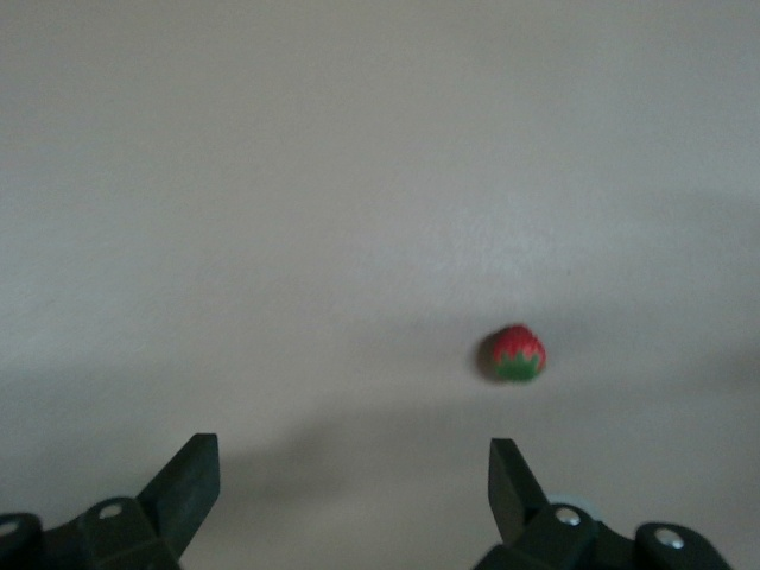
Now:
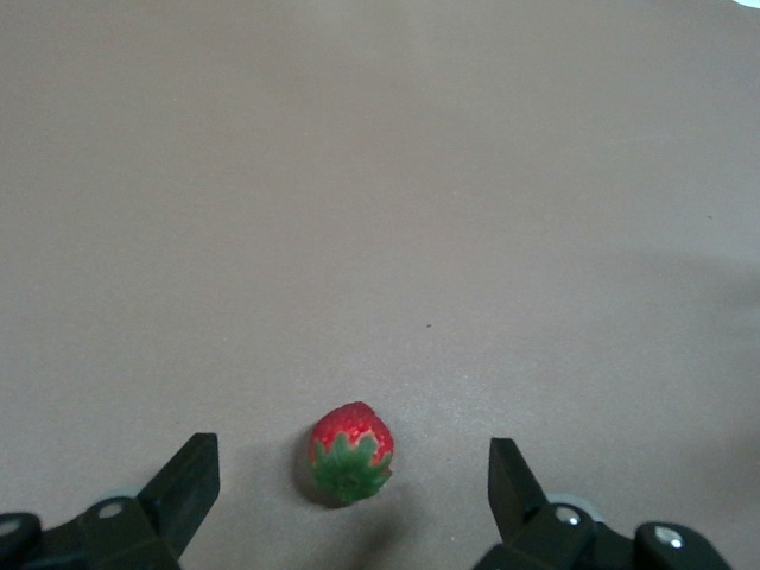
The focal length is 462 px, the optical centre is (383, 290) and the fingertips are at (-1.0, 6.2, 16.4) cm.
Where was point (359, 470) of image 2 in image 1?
[528, 373]
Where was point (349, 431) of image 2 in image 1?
[525, 349]
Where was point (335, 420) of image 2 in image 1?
[514, 340]
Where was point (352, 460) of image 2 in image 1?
[526, 367]
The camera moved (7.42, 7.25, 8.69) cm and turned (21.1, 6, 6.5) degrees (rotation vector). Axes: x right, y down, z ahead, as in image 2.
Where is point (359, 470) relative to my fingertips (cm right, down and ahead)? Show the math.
Same point in image 1: (528, 373)
Lens distortion: small
With the camera's turn undone = (528, 373) rotated by (-21.1, -6, -6.5) degrees = (512, 547)
Shift in x = 512 − 359 = 153 px
Pixels from centre = 512 − 383 = 129 px
Depth = (focal length × move right − pixels from centre × move ahead) ÷ shift = (462 × 7.42 − 129 × 8.69) ÷ 153 = (3428.04 − 1121.01) ÷ 153 = 2307.03 ÷ 153 = 15.1 cm
Right of the camera = (x − centre x) × depth ÷ focal length = (359 − 383) × 15.1 ÷ 462 = -0.8 cm
Down from the camera = (y − centre y) × depth ÷ focal length = (470 − 290) × 15.1 ÷ 462 = 5.9 cm
From the fingertips = (right, down, depth) − fingertips = (-0.8, 5.9, 15.1) − (-1.0, 6.2, 16.4) = (0.2, -0.3, -1.3) cm
Would the fingertips close on that exact spot? yes
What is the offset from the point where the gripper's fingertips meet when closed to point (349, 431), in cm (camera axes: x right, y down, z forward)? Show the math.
Same point in image 1: (525, 349)
Lens distortion: small
With the camera's turn undone = (525, 349) rotated by (-21.1, -6, -6.5) degrees = (503, 518)
Shift in x = 503 − 349 = 154 px
Pixels from centre = 503 − 383 = 120 px
Depth = (focal length × move right − pixels from centre × move ahead) ÷ shift = (462 × 7.42 − 120 × 8.69) ÷ 154 = (3428.04 − 1042.8) ÷ 154 = 2385.24 ÷ 154 = 15.5 cm
Right of the camera = (x − centre x) × depth ÷ focal length = (349 − 383) × 15.5 ÷ 462 = -1.1 cm
Down from the camera = (y − centre y) × depth ÷ focal length = (431 − 290) × 15.5 ÷ 462 = 4.7 cm
From the fingertips = (right, down, depth) − fingertips = (-1.1, 4.7, 15.5) − (-1.0, 6.2, 16.4) = (-0.1, -1.5, -0.9) cm
Would the fingertips close on that exact spot? maybe
